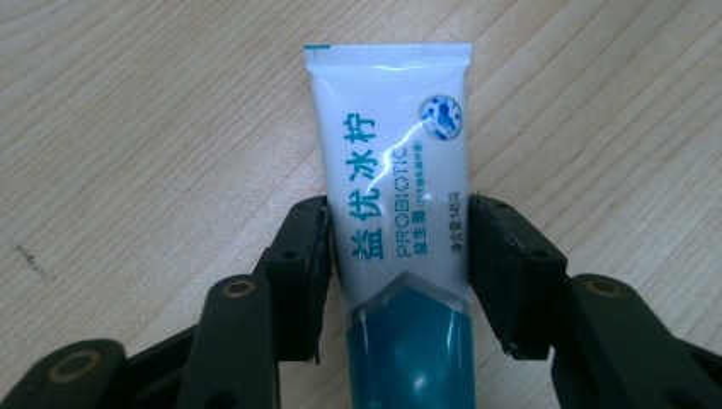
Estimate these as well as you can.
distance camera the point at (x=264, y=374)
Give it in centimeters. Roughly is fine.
5
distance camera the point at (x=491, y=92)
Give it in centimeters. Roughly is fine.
11
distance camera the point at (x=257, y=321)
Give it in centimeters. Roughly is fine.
6
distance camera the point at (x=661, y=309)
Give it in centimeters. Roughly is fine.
11
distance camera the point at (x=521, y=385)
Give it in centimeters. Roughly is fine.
11
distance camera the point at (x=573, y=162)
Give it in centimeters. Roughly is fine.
11
